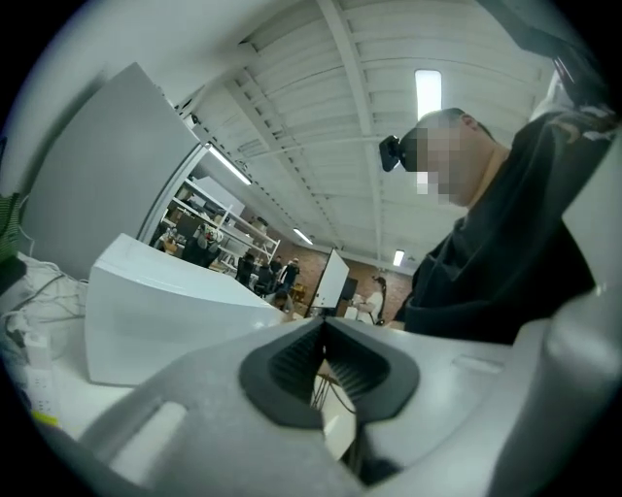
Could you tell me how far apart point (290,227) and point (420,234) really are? 12 feet.
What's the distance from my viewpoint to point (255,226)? 12 feet.
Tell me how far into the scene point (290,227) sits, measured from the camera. 15 feet.
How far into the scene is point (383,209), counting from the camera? 8 feet.
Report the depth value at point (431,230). 8 feet.
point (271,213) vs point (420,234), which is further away Point (271,213).
